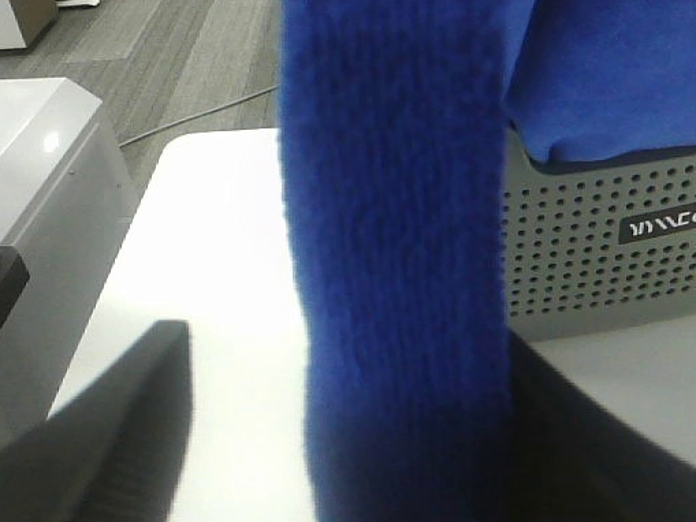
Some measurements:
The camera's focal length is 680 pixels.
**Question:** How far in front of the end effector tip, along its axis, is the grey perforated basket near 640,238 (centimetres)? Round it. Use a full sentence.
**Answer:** Along where the gripper points, the separation between its tips and the grey perforated basket near 640,238 is 26 centimetres.

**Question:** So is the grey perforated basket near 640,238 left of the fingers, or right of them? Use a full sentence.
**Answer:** To line up with the grey perforated basket near 640,238, the gripper must shift right.

